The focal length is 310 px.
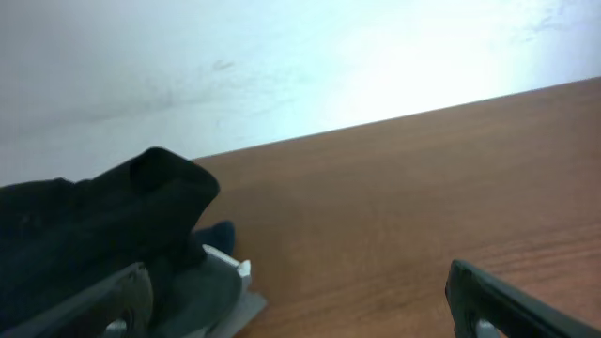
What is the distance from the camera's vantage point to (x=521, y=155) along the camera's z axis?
0.471 meters

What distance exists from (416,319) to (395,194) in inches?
7.42

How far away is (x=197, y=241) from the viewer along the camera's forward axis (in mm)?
263

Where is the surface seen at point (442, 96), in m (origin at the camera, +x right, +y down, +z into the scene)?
(0.303, -0.158, 0.653)

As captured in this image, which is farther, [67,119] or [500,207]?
[67,119]

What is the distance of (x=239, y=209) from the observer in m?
0.453

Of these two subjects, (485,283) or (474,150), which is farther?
(474,150)

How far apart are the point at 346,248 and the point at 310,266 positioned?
4.8 centimetres

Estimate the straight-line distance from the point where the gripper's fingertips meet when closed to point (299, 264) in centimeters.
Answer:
26.4

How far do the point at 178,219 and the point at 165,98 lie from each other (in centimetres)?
39.9

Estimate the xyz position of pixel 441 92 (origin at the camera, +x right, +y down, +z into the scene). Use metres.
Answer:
(0.299, -0.165, 0.648)

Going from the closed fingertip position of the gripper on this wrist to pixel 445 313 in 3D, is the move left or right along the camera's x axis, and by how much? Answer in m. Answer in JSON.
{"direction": "right", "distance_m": 0.132}

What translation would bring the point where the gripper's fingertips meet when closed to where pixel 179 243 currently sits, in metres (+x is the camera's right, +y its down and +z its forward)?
(-0.097, 0.026, 0.149)

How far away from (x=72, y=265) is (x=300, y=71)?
0.485m

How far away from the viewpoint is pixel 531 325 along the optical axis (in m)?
0.062

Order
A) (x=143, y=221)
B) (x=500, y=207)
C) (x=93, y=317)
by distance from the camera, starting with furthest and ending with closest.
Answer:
(x=500, y=207), (x=143, y=221), (x=93, y=317)

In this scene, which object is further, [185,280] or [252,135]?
[252,135]

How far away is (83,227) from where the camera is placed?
8.00 inches

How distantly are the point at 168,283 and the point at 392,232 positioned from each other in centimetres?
25.6

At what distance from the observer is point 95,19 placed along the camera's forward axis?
0.491 metres

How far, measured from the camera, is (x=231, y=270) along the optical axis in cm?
24.7

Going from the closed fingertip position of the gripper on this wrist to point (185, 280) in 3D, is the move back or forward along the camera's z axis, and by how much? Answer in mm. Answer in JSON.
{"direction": "forward", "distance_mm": 134}

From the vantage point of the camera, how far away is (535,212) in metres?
0.364

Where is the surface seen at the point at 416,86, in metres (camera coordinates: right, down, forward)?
(0.239, -0.172, 0.633)

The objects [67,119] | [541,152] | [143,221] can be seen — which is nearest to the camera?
[143,221]

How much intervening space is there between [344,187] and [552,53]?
1.891 feet

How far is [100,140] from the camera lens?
583 mm
